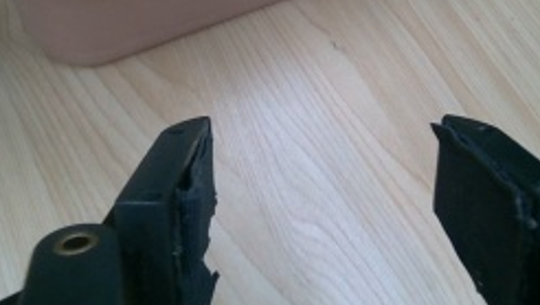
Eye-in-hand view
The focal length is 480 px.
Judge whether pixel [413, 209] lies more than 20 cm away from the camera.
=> Yes.
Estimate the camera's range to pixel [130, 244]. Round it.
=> 7 cm.
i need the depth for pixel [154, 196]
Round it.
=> 7 cm.
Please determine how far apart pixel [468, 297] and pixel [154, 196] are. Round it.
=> 23 cm.
